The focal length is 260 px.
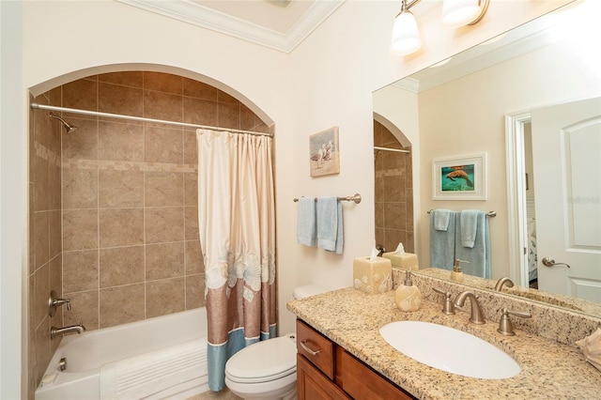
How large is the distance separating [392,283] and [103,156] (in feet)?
8.37

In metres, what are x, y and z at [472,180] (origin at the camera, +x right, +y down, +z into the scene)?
(0.71, -0.08, 1.09)

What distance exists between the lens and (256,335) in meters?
1.90

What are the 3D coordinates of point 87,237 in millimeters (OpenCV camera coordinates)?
(-1818, 317, 2244)

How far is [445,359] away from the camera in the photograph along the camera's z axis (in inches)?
36.0

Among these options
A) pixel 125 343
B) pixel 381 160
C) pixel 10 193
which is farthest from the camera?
pixel 125 343

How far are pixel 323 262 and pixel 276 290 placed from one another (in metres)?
0.51

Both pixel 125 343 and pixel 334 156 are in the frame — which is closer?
pixel 334 156

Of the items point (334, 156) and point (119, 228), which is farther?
point (119, 228)

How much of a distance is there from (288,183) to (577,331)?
1733 mm

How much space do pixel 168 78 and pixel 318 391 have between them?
2.85m

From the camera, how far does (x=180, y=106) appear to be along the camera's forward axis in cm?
265

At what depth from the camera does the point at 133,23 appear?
1.63 meters

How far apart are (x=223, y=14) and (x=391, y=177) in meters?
1.63

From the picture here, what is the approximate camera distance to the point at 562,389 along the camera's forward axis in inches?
24.3

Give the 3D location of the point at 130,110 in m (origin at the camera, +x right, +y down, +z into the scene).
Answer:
(-1.59, -0.84, 2.45)

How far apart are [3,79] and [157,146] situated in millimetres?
2565

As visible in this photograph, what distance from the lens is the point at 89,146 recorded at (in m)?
2.27

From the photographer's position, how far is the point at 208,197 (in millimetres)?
1788

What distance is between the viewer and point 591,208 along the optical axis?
787 millimetres

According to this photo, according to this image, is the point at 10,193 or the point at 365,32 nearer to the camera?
the point at 10,193

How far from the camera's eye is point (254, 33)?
2.01m

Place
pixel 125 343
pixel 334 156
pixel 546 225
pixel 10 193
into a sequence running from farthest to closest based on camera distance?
pixel 125 343, pixel 334 156, pixel 546 225, pixel 10 193
